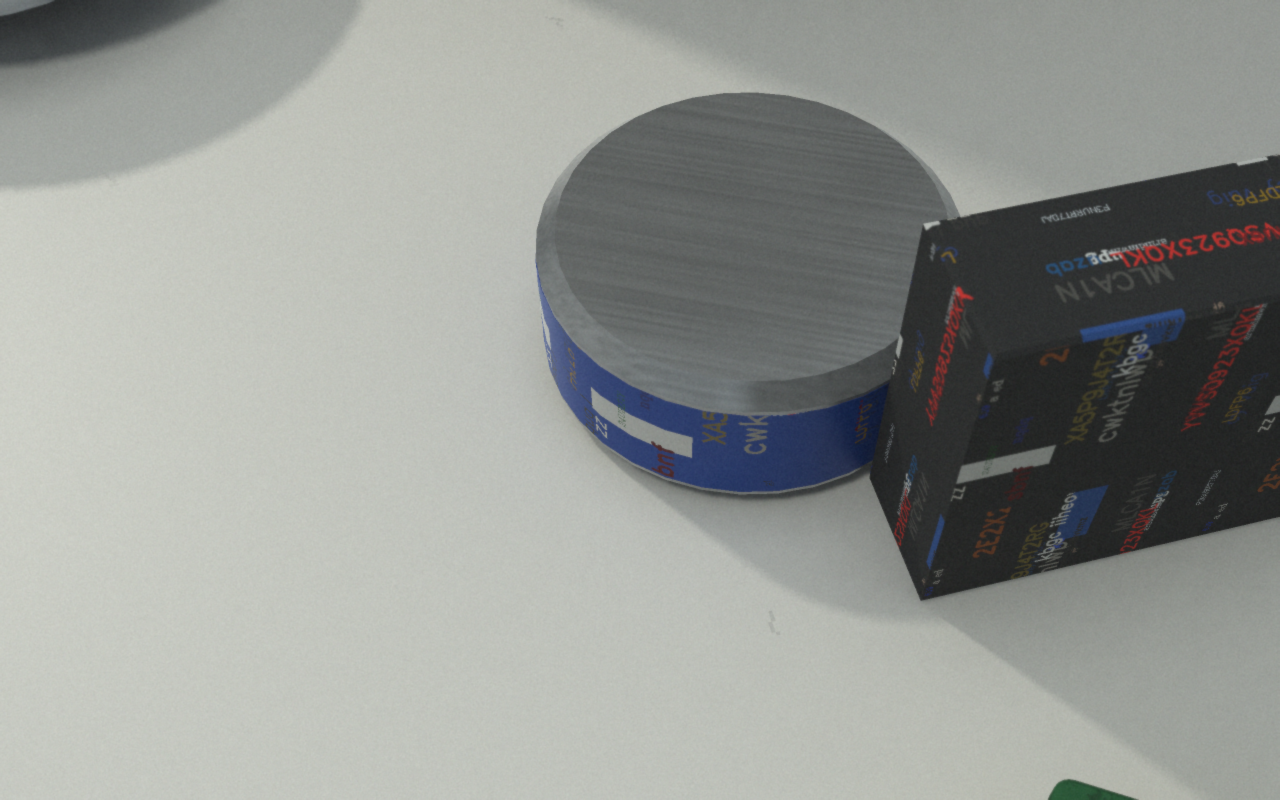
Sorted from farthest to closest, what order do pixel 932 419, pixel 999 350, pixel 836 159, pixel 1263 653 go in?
pixel 836 159 > pixel 1263 653 > pixel 932 419 > pixel 999 350

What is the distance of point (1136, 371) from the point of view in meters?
0.216

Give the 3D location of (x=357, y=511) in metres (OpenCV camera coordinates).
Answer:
(-0.056, 0.022, 0.277)

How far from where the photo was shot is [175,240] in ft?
1.053

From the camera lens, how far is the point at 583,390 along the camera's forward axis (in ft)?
0.893

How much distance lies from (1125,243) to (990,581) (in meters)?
0.075

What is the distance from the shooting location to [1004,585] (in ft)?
0.869

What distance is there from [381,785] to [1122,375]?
0.463 ft

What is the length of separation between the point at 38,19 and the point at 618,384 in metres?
0.213

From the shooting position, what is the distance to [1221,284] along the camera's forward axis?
21.1 centimetres

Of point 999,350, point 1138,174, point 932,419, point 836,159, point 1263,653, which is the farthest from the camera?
point 1138,174

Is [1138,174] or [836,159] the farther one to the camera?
[1138,174]

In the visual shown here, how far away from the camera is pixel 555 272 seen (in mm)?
268

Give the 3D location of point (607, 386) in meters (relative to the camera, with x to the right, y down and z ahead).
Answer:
(-0.006, -0.003, 0.262)

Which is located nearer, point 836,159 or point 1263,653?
point 1263,653

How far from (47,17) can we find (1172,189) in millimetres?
290

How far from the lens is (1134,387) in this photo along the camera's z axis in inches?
8.66

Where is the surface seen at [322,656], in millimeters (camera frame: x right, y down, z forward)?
(-58, 47, 258)

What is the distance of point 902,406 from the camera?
9.81 inches

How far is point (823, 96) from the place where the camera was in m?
0.347

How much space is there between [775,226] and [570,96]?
0.317 feet

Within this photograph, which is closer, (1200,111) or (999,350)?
(999,350)

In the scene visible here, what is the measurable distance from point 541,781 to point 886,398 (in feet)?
0.302
